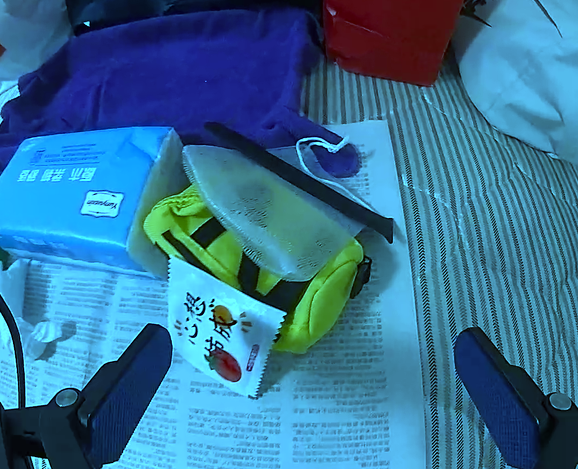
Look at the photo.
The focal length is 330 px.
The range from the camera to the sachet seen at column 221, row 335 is 153 millimetres.
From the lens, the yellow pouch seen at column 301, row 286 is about 148 millimetres away.
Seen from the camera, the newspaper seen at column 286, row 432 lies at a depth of 155 millimetres.
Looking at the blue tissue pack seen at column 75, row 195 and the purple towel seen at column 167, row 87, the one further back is the purple towel.
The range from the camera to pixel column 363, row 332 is 181 millimetres.
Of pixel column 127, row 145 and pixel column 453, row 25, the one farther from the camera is pixel column 453, row 25.
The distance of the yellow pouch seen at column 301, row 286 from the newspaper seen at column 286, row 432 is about 83 millimetres.
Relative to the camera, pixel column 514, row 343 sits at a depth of 170 millimetres.
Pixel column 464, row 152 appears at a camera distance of 246 millimetres.
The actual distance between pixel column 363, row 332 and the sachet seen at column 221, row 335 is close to 81 millimetres.
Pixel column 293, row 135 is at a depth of 213 millimetres.
